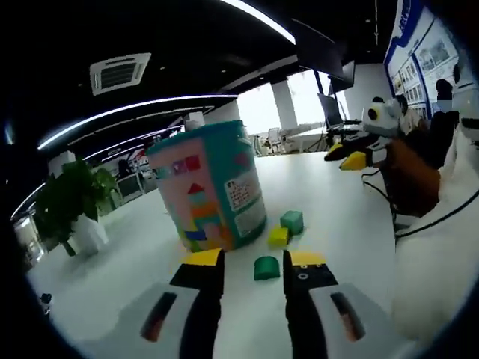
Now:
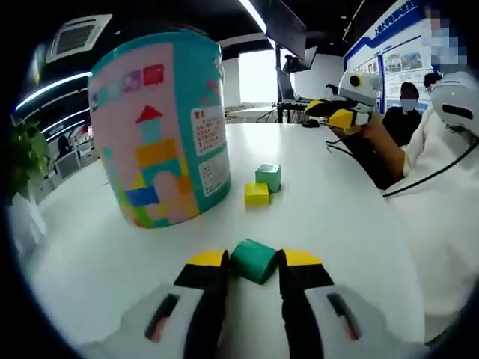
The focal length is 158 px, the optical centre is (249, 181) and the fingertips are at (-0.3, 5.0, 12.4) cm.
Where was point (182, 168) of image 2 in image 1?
[222, 221]
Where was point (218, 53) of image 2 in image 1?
[243, 127]
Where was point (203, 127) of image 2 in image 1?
[235, 192]
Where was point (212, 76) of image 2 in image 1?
[239, 151]
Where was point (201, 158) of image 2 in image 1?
[236, 213]
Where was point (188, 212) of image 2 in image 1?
[227, 247]
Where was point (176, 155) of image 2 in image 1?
[217, 213]
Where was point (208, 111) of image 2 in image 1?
[238, 179]
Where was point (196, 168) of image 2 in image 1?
[232, 220]
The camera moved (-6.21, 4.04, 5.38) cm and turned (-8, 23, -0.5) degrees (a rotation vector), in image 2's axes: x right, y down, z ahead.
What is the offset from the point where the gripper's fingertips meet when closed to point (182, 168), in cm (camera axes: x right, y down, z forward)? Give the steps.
Same point in image 1: (222, 221)
Lens distortion: small
Without the rotation = (222, 221) rotated by (8, -23, 0.5) degrees = (149, 202)
Shift in y = 202 − 168 = 34 px
Pixels from centre = 202 − 181 = 21 px
Depth = (focal length × move down − pixels from centre × move ahead) / shift = (158 × 4.04 − 21 × 5.38) / 34 = (638.32 − 112.98) / 34 = 525.34 / 34 = 15.5 cm
Right of the camera ≈ -7.1 cm
Down from the camera ≈ -1.4 cm
Offset = (right, down, depth) − fingertips = (-7.1, -1.4, 15.5) − (-0.3, 5.0, 12.4) = (-6.8, -6.4, 3.1) cm
Between the fingers? no
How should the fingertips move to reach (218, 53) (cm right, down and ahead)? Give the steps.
Same point in image 1: (243, 127)
Lens distortion: too large to triangulate
Estimated depth ≈ 14.0 cm
Right of the camera ≈ -3.7 cm
Down from the camera ≈ -15.4 cm
Offset = (right, down, depth) − fingertips = (-3.7, -15.4, 14.0) − (-0.3, 5.0, 12.4) = (-3.4, -20.4, 1.6) cm
Between the fingers? no
